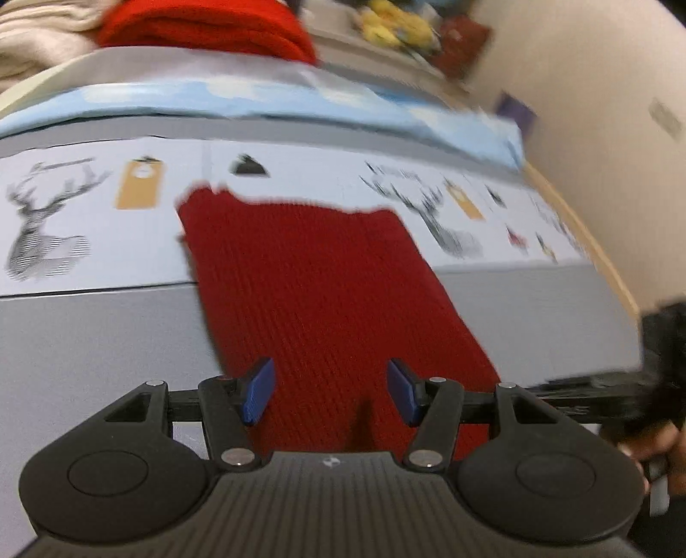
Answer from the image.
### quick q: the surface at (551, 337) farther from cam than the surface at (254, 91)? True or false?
False

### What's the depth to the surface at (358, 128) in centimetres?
70.1 cm

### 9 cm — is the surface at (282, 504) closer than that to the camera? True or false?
True

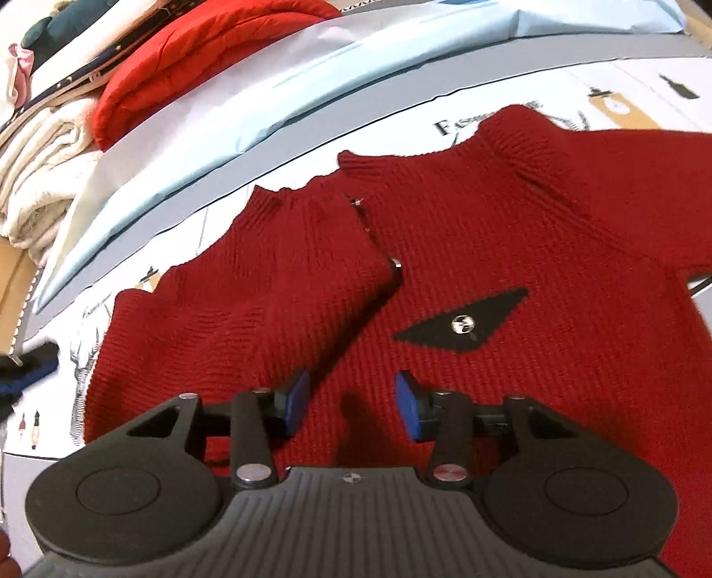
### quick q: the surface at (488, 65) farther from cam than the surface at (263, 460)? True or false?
True

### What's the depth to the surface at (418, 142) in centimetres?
30.9 cm

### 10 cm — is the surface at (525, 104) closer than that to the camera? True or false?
False

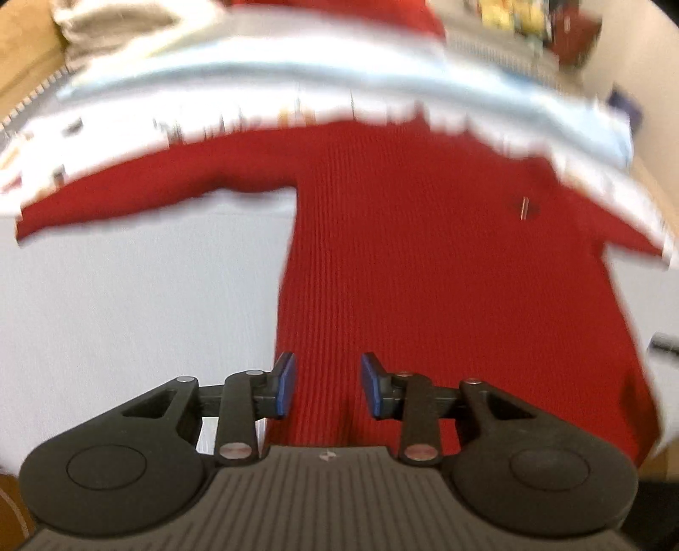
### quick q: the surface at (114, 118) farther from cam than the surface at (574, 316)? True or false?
True

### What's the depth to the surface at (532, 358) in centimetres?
28.7 cm

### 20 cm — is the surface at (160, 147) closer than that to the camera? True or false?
False

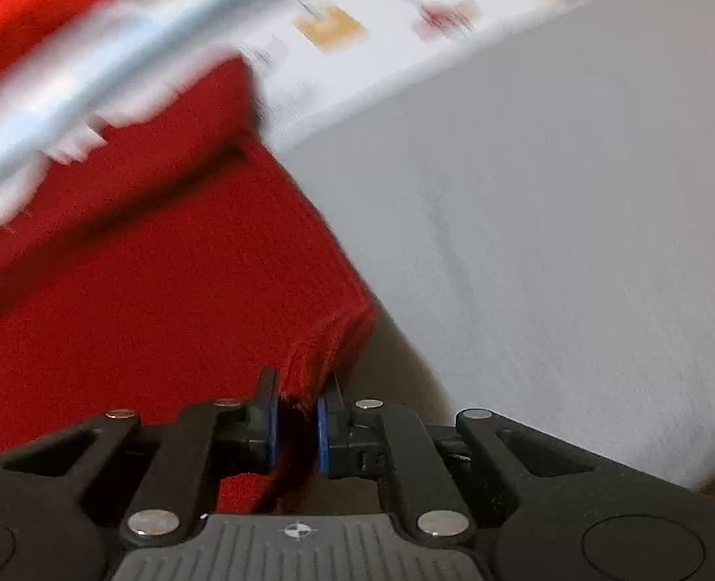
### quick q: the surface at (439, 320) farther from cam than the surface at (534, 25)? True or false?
False

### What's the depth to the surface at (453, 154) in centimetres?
35.8 cm

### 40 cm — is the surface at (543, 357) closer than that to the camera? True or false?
True

